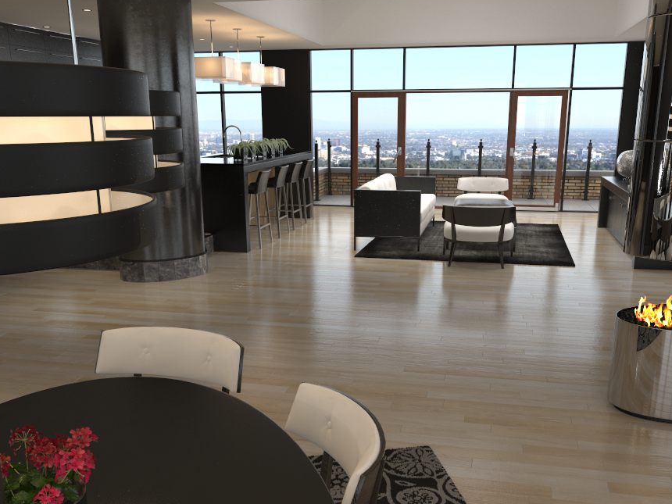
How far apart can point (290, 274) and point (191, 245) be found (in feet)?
3.48

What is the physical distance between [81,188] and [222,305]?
523 centimetres

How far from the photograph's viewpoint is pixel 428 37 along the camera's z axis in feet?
37.3

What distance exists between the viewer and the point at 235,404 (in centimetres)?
207

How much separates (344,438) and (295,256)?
6328 millimetres

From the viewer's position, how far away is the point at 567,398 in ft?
13.1

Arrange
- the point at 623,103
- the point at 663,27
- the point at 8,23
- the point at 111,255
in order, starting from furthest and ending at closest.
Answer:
the point at 623,103 → the point at 8,23 → the point at 663,27 → the point at 111,255

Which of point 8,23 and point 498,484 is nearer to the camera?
point 498,484

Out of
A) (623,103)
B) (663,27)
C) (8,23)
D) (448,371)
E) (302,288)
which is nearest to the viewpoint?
(663,27)

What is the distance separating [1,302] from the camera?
6.22m

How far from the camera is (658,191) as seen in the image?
137 inches

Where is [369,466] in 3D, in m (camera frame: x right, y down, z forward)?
(0.08, 0.52, 1.63)

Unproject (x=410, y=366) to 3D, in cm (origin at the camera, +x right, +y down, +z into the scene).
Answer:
(50, 76, 454)

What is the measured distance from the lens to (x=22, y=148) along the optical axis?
878 millimetres

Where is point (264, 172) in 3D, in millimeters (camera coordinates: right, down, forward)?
(-882, -978, 8642)

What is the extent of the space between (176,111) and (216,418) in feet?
2.85

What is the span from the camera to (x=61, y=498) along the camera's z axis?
116cm

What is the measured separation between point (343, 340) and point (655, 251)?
2.33m

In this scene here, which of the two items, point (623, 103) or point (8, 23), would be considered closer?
point (8, 23)

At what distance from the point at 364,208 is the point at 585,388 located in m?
4.66

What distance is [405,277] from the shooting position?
7103 millimetres

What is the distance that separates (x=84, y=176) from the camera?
3.09 ft
